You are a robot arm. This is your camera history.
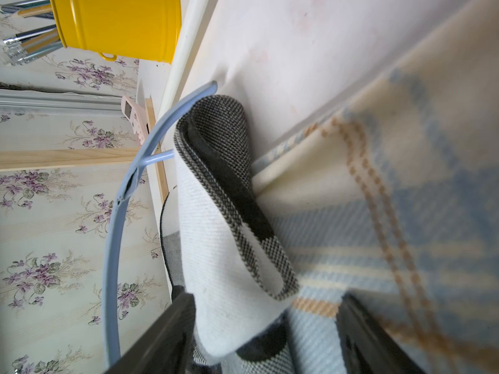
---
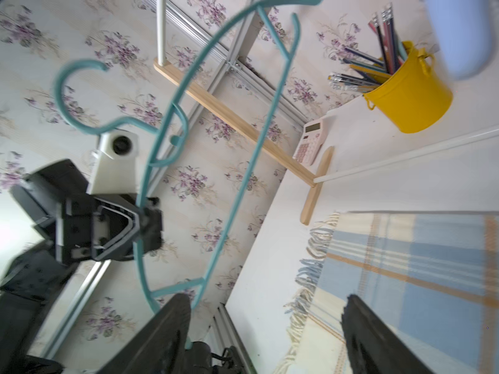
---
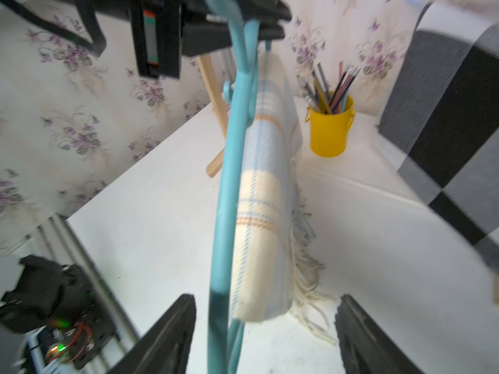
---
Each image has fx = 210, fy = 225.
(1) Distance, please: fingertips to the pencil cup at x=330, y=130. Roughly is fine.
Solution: Close to 17 in.
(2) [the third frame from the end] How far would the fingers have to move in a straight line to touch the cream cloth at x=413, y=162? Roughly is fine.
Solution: Approximately 3 in.
